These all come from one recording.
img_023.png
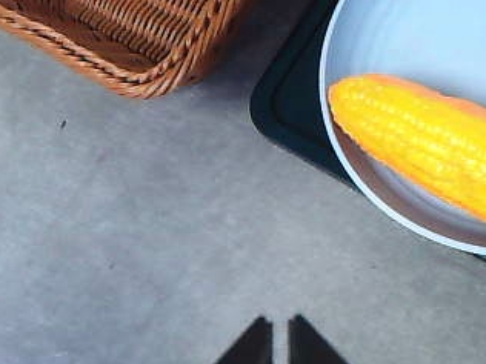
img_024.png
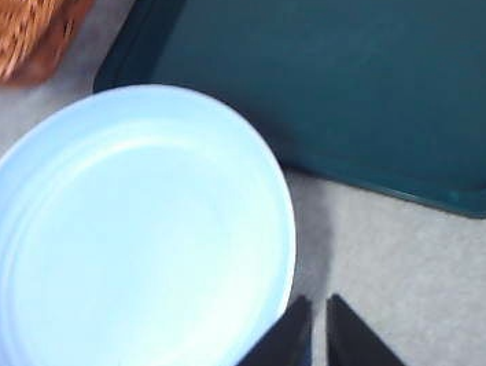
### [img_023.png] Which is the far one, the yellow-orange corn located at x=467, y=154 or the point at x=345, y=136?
point at x=345, y=136

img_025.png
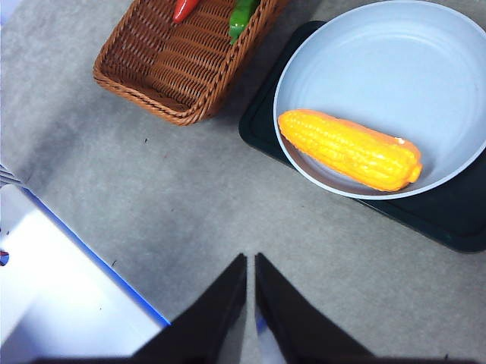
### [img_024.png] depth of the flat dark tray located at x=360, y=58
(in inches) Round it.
14

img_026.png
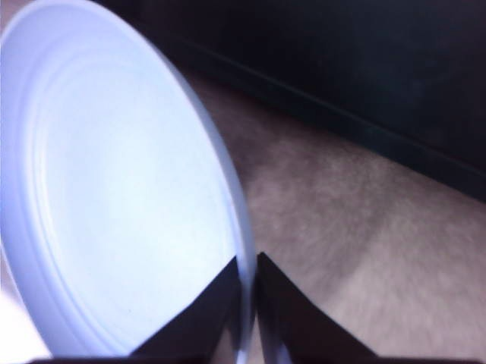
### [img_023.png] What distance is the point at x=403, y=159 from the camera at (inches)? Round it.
12

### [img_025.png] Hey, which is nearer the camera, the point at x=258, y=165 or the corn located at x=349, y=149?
corn located at x=349, y=149

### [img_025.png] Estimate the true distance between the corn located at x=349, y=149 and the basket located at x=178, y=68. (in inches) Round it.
10

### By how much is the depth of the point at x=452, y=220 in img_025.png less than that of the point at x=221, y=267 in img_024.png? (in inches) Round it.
2

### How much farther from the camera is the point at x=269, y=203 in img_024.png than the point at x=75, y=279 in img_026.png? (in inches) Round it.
5

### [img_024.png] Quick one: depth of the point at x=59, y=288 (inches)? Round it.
14

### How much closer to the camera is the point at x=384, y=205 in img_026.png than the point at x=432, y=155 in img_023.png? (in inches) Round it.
6

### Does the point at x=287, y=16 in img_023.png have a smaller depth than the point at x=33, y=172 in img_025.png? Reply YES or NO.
YES

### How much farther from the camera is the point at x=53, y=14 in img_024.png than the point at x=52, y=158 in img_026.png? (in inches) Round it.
7

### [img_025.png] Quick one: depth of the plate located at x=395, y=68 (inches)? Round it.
13

